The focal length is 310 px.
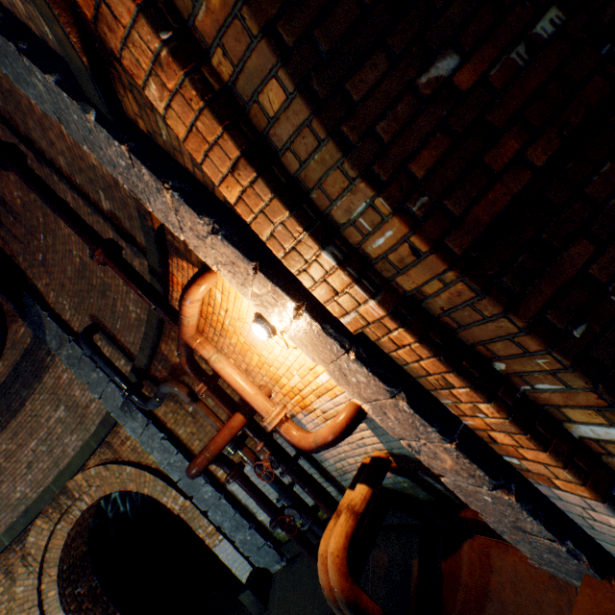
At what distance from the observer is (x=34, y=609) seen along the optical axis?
20.6 ft

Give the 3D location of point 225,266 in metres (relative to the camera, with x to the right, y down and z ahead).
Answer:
(-0.61, -0.30, 2.29)

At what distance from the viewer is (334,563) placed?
2.55 m

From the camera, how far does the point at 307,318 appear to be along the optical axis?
74.4 inches

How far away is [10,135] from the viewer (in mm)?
4637

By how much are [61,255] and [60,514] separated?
555 cm

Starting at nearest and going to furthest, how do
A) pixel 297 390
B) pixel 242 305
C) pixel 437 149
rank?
pixel 437 149
pixel 242 305
pixel 297 390

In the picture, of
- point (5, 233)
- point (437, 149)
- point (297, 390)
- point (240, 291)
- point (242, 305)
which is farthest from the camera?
point (5, 233)

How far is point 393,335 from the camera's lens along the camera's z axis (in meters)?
1.44

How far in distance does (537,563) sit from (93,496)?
8.11m

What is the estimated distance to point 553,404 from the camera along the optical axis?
1238 mm

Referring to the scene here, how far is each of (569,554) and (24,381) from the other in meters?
9.44

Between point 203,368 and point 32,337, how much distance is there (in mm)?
5030

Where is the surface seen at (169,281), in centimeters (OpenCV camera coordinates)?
(-183, -35, 408)

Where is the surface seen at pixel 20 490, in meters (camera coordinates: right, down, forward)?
(-6.36, 4.06, 6.82)

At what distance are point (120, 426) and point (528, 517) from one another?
713 cm

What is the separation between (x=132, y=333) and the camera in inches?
219

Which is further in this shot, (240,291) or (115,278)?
(115,278)

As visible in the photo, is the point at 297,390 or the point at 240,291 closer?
the point at 240,291

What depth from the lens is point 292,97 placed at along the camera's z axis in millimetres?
971

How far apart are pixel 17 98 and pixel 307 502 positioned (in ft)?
22.2

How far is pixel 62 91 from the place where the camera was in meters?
2.09

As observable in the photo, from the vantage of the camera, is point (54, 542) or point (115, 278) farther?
point (54, 542)
